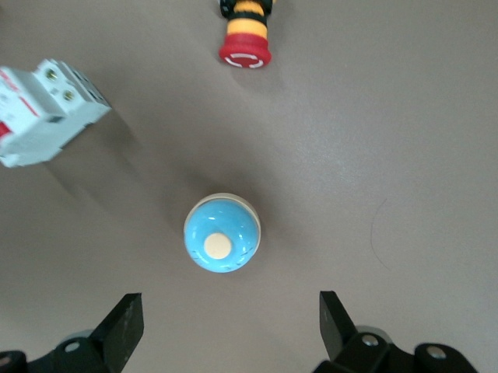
### Would the claim 'the white breaker at <43, 113> sits to the left of the red button at <247, 35> from the camera's view' be accurate? Answer in JSON.
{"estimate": "yes"}

### If the red button at <247, 35> were pushed straight away from the white breaker at <43, 113>, which way would it move from the camera's view, right or left? Answer in JSON.
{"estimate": "right"}

